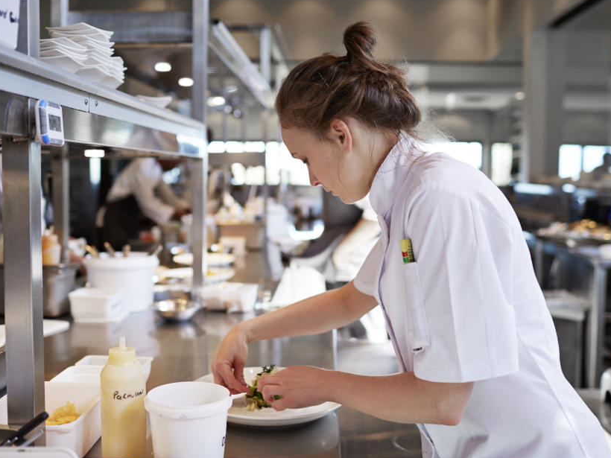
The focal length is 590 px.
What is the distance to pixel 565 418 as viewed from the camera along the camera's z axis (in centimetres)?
103

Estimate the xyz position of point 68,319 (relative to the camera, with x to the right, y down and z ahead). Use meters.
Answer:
(-0.80, 0.31, 2.00)

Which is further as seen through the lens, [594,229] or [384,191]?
[594,229]

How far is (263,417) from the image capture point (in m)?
1.16

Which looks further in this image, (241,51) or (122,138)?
(241,51)

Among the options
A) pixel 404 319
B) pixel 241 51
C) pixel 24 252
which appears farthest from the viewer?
pixel 241 51

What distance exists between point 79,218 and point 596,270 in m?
5.28

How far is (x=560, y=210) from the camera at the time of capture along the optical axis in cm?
708

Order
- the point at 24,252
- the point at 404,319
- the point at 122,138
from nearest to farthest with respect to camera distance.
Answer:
1. the point at 24,252
2. the point at 404,319
3. the point at 122,138

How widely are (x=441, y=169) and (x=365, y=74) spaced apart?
9.5 inches

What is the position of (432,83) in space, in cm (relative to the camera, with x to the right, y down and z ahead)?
(233, -267, 1087)

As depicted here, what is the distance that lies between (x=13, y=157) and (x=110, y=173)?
283 inches

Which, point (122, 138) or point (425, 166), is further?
point (122, 138)

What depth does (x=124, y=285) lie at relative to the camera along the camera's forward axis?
81.7 inches

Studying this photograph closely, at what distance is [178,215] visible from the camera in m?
5.89

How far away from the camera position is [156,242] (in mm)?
4036

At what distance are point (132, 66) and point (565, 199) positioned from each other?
5.94 metres

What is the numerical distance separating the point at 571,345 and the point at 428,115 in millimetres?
3512

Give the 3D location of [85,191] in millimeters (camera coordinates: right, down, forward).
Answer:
(-2467, -417, 6657)

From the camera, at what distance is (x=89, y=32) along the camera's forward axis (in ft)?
3.76

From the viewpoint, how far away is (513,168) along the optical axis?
10.2 metres

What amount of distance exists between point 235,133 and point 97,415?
969cm

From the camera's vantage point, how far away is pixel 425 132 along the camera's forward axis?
1147 millimetres
